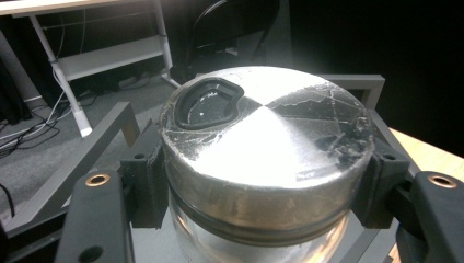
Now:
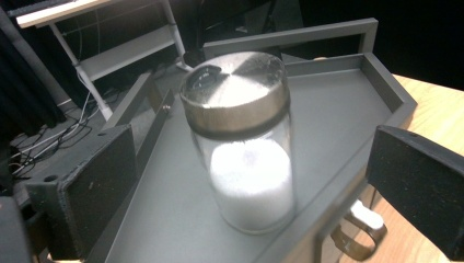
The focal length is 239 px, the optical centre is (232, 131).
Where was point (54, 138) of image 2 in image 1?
[13, 136]
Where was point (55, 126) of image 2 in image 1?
[17, 123]
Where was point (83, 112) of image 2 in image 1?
[53, 112]
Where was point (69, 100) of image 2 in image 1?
[39, 97]
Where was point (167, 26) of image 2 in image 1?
[158, 37]
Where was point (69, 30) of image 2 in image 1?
[51, 25]
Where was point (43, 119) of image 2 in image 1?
[4, 114]
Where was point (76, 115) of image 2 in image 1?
[43, 114]
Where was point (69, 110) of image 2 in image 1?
[37, 107]
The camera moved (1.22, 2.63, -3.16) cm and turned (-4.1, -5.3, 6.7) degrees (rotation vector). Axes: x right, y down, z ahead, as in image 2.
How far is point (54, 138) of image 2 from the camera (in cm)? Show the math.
In image 1: (13, 136)
Lens distortion: small
With the camera's turn undone = (13, 136) rotated by (4.1, 5.3, -6.7) degrees = (52, 142)
Disparity in y = 142 - 138 = 4 px, too small to triangulate
Depth by eye ≈ 163.1 cm
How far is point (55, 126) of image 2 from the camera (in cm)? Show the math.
In image 1: (17, 123)
Lens distortion: small
With the camera's turn undone = (17, 123) rotated by (4.1, 5.3, -6.7) degrees = (53, 129)
Disparity in y = 129 - 126 = 3 px, too small to triangulate
Depth by eye ≈ 175.4 cm
